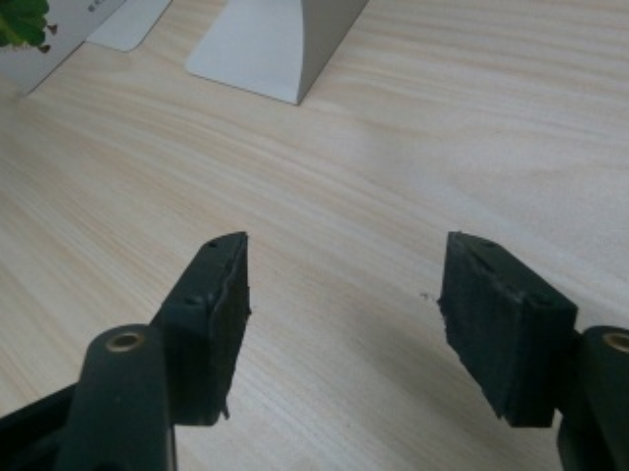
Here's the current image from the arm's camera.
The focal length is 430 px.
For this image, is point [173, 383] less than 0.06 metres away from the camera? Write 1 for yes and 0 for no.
0

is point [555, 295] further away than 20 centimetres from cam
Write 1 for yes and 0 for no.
0

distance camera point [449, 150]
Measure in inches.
6.4

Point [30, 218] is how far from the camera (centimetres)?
22.9

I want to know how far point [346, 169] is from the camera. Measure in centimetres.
17.5

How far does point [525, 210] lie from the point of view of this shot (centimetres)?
14.6

